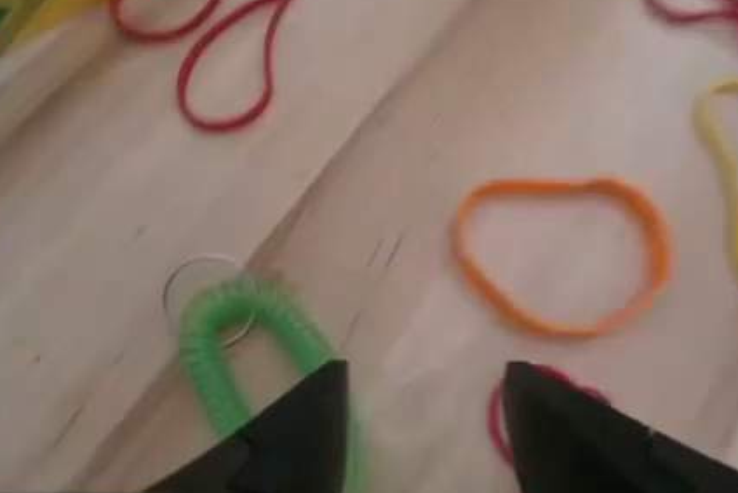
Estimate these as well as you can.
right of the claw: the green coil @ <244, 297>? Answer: No.
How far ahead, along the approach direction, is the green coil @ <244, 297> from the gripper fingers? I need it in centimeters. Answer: 4.3cm.
